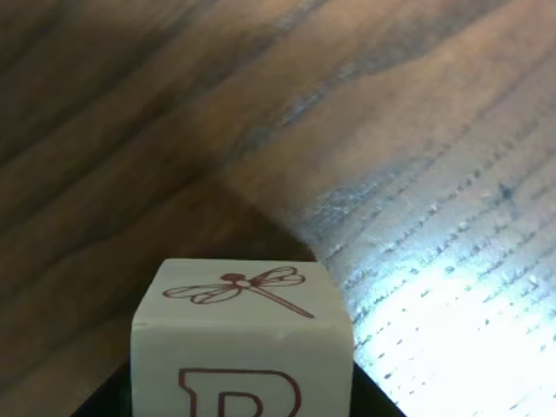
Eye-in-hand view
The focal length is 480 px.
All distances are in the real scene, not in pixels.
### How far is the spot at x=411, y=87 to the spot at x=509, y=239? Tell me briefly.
3.6 centimetres

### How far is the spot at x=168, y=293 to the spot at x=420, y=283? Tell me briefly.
5.1 centimetres

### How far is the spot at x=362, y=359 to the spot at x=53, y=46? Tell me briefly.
8.7 centimetres

